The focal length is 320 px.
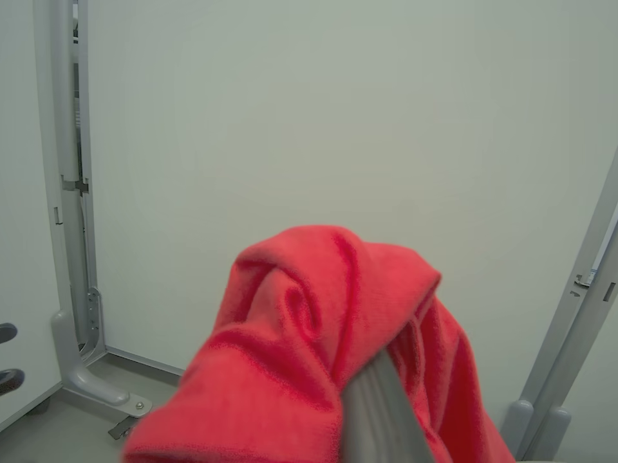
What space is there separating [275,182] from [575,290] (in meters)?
0.558

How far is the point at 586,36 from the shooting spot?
0.427 m

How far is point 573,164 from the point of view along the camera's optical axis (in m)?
0.481

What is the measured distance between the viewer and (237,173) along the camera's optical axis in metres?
0.602

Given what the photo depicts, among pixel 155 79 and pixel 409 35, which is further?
pixel 155 79

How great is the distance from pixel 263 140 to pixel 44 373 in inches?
25.51

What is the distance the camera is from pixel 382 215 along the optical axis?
56.6cm

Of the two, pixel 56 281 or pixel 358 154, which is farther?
pixel 56 281

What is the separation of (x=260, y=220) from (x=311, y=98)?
0.799 feet

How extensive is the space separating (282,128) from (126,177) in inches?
14.23

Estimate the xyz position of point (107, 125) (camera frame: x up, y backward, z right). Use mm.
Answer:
(216, -629, -409)

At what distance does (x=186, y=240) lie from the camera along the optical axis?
66.9 cm

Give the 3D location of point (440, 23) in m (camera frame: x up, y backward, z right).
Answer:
(0.305, -0.452, 0.191)

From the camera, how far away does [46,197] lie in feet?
1.866

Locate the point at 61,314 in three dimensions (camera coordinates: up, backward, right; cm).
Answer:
(-16.9, -62.7, -50.3)

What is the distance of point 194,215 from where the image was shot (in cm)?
64.9

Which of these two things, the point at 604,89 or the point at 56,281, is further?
the point at 56,281

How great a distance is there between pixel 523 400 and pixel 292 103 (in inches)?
27.32

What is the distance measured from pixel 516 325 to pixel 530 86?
402 millimetres

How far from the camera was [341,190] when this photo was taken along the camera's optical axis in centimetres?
56.8

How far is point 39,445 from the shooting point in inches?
23.89
